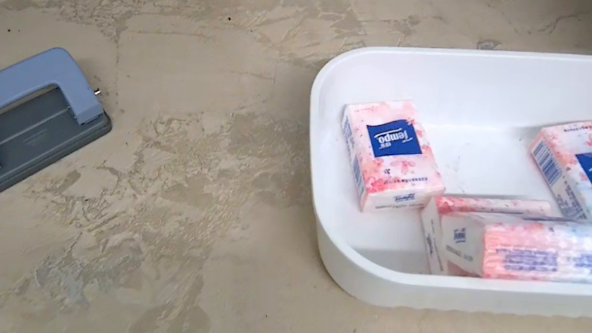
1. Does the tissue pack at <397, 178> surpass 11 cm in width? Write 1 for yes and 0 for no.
0
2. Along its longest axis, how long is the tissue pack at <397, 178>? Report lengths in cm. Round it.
7 cm
